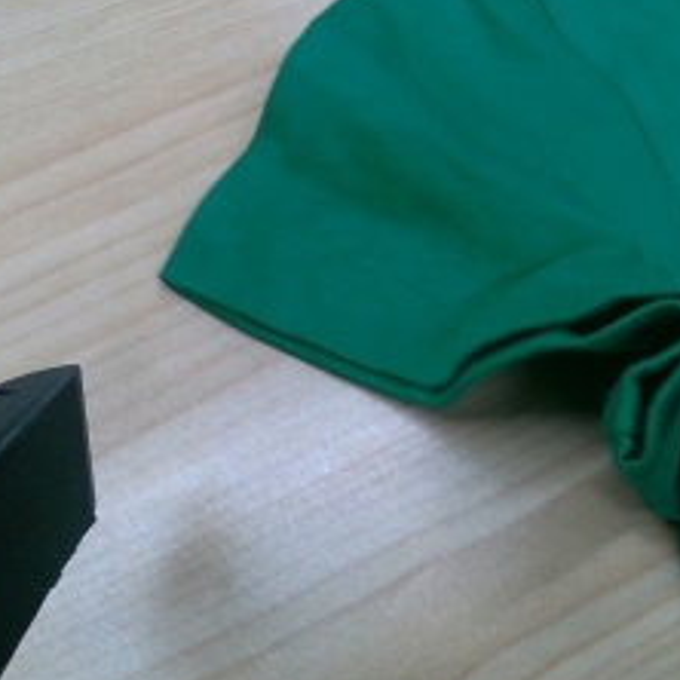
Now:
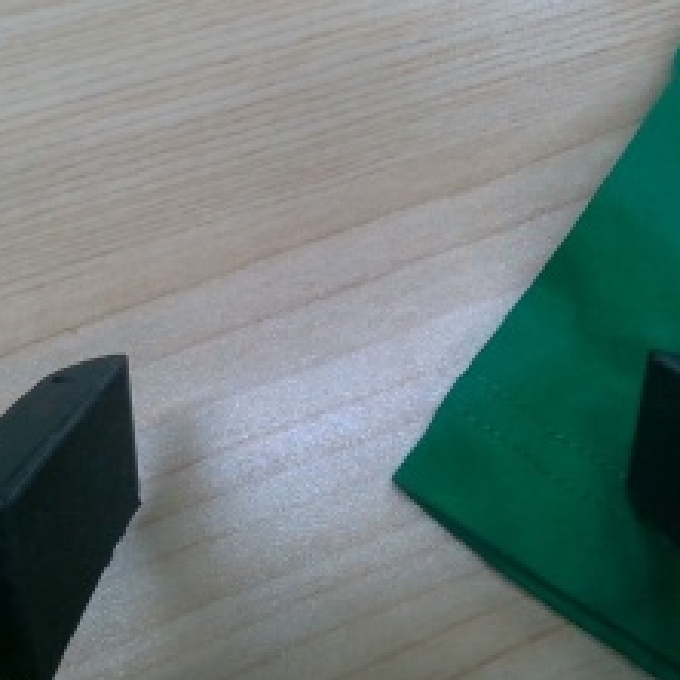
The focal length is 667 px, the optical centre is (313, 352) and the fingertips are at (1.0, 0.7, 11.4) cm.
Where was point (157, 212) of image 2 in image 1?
out of view
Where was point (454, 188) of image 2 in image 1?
[208, 93]
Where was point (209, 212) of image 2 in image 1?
[32, 128]
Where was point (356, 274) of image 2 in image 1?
[137, 155]
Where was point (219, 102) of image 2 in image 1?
[40, 57]
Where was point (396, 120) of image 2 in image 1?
[167, 55]
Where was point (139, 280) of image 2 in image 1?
out of view
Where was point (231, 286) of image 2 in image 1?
[46, 173]
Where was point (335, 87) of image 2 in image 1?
[125, 38]
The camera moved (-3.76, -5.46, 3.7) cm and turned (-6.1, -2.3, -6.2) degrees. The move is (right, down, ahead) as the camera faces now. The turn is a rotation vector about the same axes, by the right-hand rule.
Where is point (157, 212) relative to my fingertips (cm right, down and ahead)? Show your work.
In image 1: out of view, so can't triangulate
Estimated depth ≈ 12.6 cm
Right of the camera = (x − centre x) × depth ÷ focal length = (157 − 313) × 12.6 ÷ 667 = -2.9 cm
Down from the camera = (y − centre y) × depth ÷ focal length = (212 − 352) × 12.6 ÷ 667 = -2.6 cm
Offset = (right, down, depth) − fingertips = (-2.9, -2.6, 12.6) − (1.0, 0.7, 11.4) = (-3.9, -3.3, 1.2) cm
Would the fingertips close on that exact spot? no
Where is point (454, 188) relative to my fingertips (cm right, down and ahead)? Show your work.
In image 1: (208, 93)
Lens distortion: small
Corrected for the turn = (208, 93) rotated by (6.1, 2.3, 6.2) degrees = (264, 0)
Parallax in x = 264 − 454 = -190 px
Pixels from centre = 264 − 313 = -49 px
Depth = (focal length × move right − pixels from centre × move ahead) ÷ parallax = (667 × (-3.76) − (-49) × 3.7) ÷ (-190) = (-2507.92 − (-181.3)) ÷ (-190) = -2326.62 ÷ (-190) = 12.2 cm
Right of the camera = (x − centre x) × depth ÷ focal length = (454 − 313) × 12.2 ÷ 667 = 2.6 cm
Down from the camera = (y − centre y) × depth ÷ focal length = (188 − 352) × 12.2 ÷ 667 = -3.0 cm
Offset = (right, down, depth) − fingertips = (2.6, -3.0, 12.2) − (1.0, 0.7, 11.4) = (1.6, -3.7, 0.8) cm
Would the fingertips close on that exact spot? no
